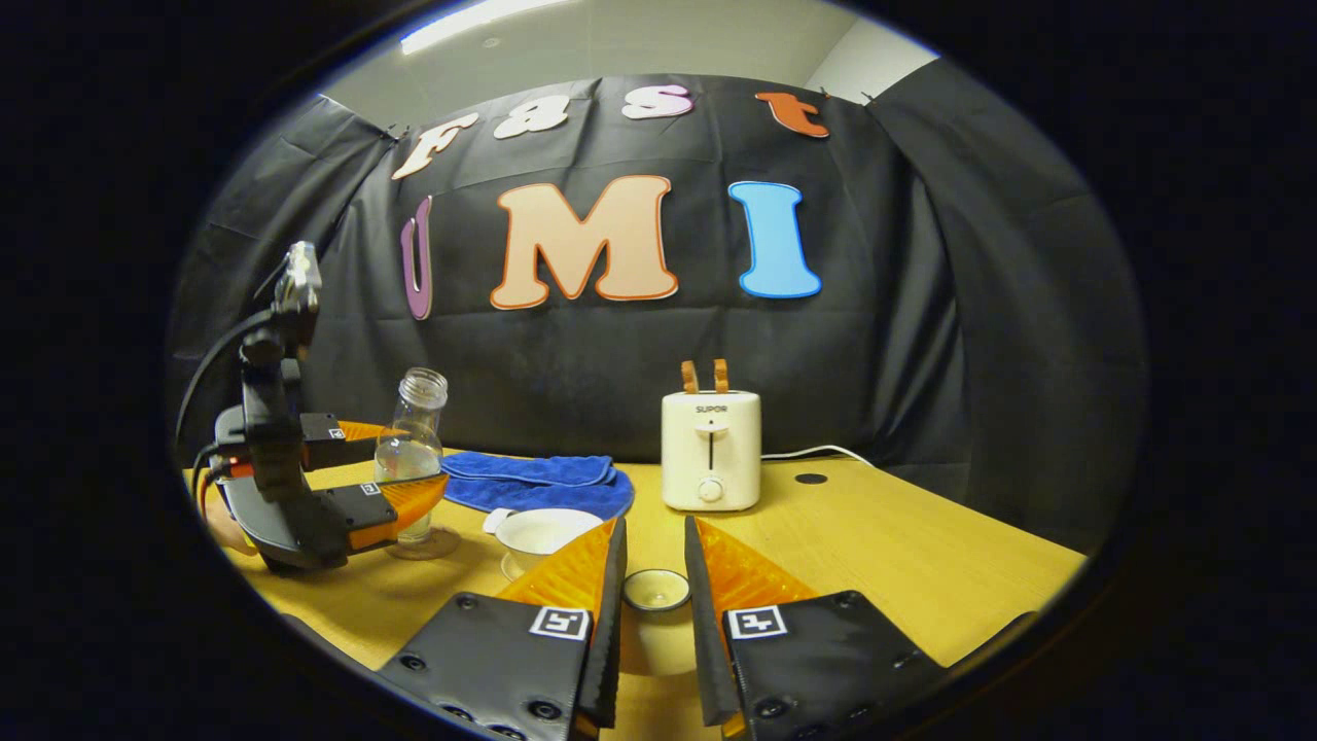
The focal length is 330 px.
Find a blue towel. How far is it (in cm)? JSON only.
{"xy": [582, 485], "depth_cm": 46.5}
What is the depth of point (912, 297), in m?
0.535
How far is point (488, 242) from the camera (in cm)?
60.7
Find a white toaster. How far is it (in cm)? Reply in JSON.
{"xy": [711, 420], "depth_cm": 39.3}
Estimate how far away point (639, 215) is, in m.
0.602
